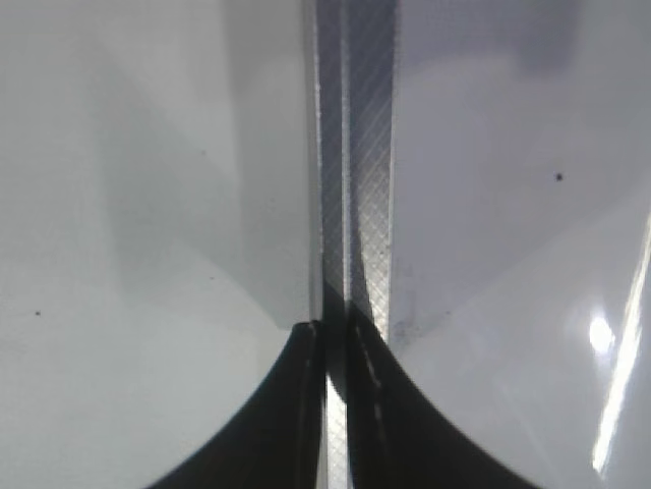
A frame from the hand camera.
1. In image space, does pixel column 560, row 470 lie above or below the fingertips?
below
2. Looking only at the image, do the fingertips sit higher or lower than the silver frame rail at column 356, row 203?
lower
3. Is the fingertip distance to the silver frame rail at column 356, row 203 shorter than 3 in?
yep
